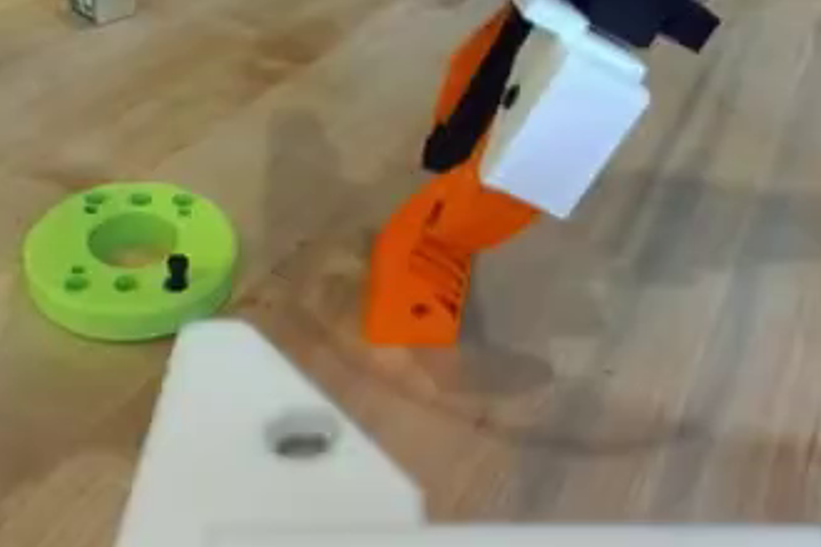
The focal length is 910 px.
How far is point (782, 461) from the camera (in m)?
0.371
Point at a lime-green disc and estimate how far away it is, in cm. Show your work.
Location: (128, 252)
Edge pixels: (23, 262), (235, 262)
Span in pixels = 235 - 23 = 212 px
Actual span ~ 8.6 cm
Depth = focal length * actual span / span in pixels = 910 * 8.6 / 212 = 36.9 cm
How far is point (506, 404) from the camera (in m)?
0.374
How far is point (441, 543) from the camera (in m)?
0.092
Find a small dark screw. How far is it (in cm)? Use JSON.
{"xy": [177, 257], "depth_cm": 37.4}
